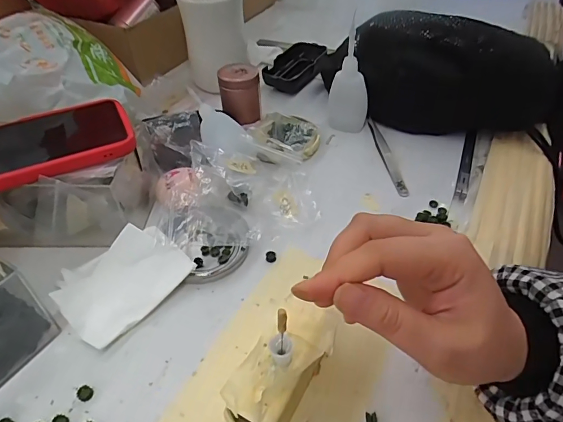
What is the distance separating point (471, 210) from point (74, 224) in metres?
0.345

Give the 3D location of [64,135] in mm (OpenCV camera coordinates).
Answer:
(-205, -72, 400)

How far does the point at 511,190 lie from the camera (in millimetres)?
388

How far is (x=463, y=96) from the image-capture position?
1.417ft

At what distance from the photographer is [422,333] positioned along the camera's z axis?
188mm

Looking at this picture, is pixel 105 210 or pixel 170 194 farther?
pixel 170 194

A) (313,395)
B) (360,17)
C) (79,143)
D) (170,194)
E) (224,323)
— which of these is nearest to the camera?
(313,395)

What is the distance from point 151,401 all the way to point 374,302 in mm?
167

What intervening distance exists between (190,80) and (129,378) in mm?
395

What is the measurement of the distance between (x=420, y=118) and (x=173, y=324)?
1.145 feet

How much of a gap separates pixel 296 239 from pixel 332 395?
5.17 inches

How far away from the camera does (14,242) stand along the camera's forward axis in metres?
0.359

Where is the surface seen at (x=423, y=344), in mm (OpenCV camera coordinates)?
(66, 62, 188)

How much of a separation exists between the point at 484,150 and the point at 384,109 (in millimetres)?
118

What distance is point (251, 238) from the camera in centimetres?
34.9

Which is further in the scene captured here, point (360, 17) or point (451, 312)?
point (360, 17)

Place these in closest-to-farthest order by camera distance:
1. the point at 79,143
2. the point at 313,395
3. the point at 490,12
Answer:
the point at 313,395, the point at 79,143, the point at 490,12

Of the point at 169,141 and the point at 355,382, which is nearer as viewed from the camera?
the point at 355,382

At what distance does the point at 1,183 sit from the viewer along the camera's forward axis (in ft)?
0.991

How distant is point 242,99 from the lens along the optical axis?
1.493 ft

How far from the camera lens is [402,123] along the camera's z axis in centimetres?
48.2

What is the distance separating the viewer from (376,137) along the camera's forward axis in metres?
0.454

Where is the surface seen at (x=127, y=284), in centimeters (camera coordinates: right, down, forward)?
(-11.6, 5.6, 31.7)
